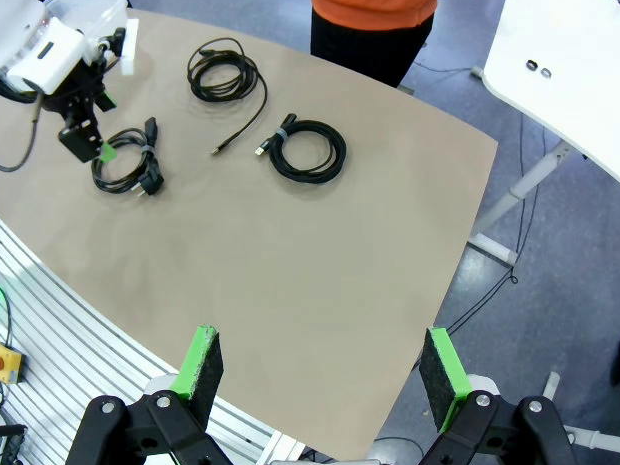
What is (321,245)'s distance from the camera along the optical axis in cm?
53.5

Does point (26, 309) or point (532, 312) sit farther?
point (532, 312)

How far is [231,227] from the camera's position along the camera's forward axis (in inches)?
21.43

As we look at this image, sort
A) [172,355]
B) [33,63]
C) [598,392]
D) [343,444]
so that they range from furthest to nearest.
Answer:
[598,392] > [172,355] > [343,444] > [33,63]

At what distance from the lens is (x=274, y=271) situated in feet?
1.712

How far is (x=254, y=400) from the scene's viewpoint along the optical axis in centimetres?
46.2

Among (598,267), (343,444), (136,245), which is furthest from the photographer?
(598,267)

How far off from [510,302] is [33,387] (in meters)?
1.664

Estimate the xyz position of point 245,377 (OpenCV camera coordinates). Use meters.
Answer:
(-0.090, 0.200, 0.472)

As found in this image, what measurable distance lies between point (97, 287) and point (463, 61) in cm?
207.5

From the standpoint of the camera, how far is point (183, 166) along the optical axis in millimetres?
580

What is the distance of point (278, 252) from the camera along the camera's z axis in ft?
1.744

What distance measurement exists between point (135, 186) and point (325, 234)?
0.331m

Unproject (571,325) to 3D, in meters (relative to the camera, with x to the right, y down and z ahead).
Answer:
(1.198, 0.416, 1.323)

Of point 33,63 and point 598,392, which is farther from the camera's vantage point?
point 598,392

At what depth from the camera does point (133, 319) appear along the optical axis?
0.497 meters

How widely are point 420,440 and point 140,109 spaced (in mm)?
1452

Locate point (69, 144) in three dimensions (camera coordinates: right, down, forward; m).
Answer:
(-0.283, -0.106, 0.355)

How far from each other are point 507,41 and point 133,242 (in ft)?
3.030

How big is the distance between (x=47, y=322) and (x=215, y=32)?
0.731 m

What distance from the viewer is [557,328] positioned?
1.322 metres

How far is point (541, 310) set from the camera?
1352 mm

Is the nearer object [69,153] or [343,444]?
[343,444]
